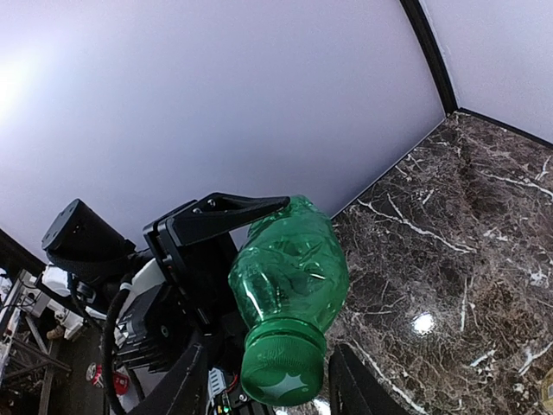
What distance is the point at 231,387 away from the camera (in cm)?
49.5

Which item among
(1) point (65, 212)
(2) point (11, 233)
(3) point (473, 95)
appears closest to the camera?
(1) point (65, 212)

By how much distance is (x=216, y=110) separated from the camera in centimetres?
50.8

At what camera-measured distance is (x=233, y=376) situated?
1.679 feet

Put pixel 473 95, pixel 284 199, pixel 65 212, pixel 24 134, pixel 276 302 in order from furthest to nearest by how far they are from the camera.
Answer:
pixel 473 95
pixel 24 134
pixel 65 212
pixel 284 199
pixel 276 302

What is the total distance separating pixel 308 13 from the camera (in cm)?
46.8

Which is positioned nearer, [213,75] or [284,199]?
[284,199]

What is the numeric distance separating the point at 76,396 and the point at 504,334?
10.693ft

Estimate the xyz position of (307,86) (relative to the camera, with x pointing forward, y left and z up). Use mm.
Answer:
(536, -74, 234)

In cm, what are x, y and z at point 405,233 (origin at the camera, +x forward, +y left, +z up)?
(50.3, -25.2, -4.7)

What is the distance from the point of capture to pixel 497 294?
329 mm

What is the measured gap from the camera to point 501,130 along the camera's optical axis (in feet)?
1.580

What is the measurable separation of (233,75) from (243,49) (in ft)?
0.166

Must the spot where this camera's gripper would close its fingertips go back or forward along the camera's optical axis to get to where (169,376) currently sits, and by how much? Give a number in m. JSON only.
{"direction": "back", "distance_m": 0.024}

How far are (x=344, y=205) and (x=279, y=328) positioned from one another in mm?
624

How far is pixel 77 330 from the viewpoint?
102.4 centimetres

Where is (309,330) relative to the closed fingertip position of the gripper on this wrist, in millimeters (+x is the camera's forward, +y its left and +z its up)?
(7, -15, 8)

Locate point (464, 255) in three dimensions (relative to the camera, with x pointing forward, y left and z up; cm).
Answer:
(40.2, -31.6, -7.6)

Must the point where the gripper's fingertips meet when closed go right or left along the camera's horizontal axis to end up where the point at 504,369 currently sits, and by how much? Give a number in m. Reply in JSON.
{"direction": "right", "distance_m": 0.307}

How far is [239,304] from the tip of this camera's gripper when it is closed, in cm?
4.9

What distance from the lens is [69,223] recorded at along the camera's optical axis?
0.673 feet

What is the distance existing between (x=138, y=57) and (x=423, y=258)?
0.590 meters

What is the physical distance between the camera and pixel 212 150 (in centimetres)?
54.1

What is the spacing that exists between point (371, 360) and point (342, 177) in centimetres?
39.8

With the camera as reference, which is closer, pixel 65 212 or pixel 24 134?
pixel 65 212

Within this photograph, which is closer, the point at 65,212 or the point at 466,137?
the point at 65,212

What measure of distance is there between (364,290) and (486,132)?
43.2 centimetres
